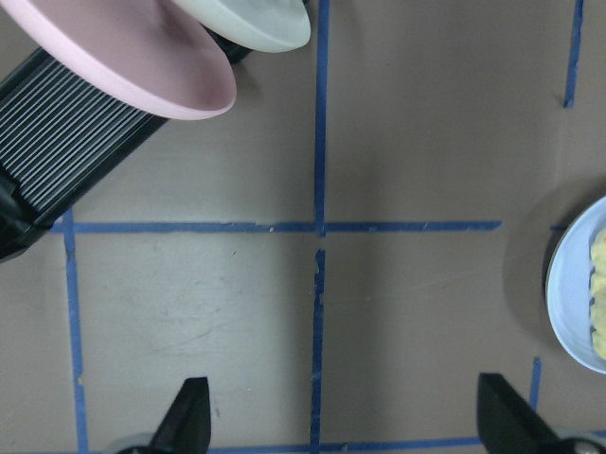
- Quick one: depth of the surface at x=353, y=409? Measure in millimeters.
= 472
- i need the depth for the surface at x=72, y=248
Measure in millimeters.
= 422
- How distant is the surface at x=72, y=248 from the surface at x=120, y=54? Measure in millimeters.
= 224
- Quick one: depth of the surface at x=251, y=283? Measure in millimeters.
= 441
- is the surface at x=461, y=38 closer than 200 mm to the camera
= No.
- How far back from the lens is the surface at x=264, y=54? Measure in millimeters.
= 404
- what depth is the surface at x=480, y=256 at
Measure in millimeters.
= 453
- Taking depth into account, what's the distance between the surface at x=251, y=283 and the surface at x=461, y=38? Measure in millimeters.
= 311
